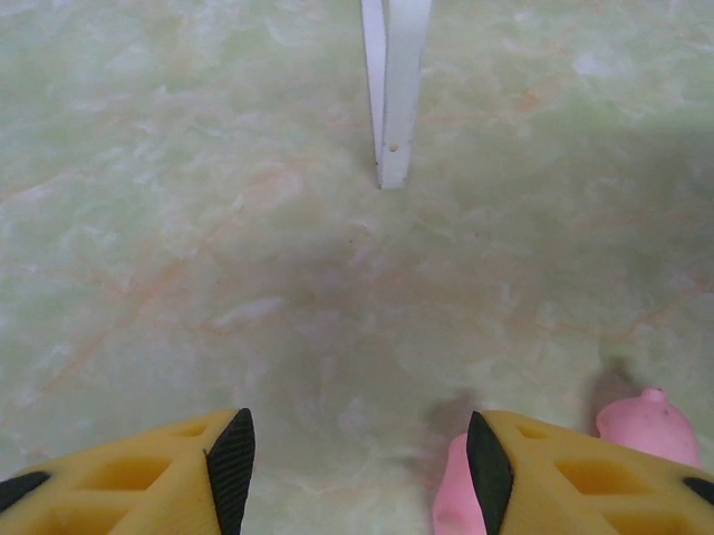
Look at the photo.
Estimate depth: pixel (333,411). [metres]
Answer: About 0.174 m from the camera.
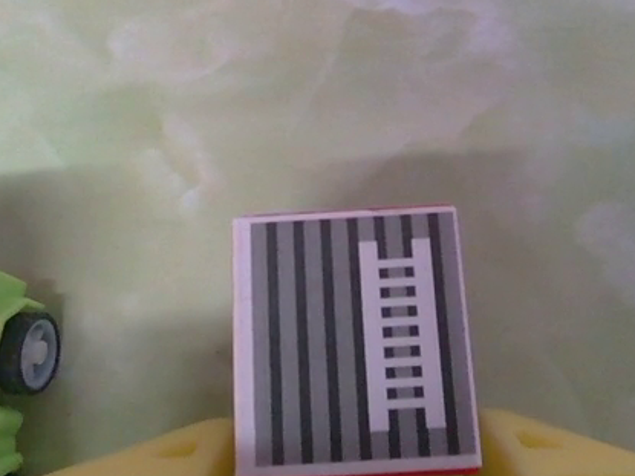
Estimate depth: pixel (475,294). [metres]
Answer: About 0.101 m from the camera.
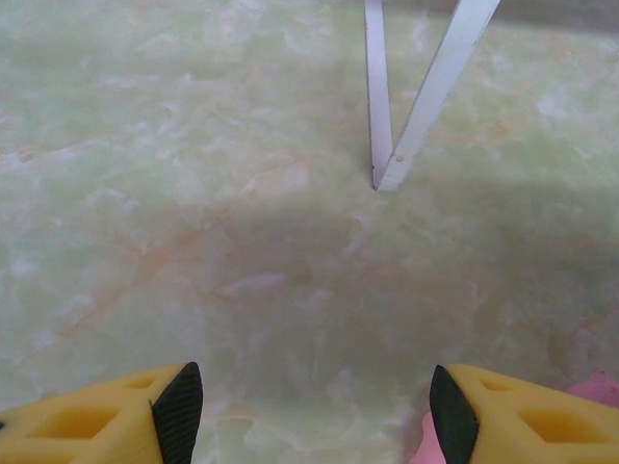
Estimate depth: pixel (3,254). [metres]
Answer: About 0.192 m from the camera.
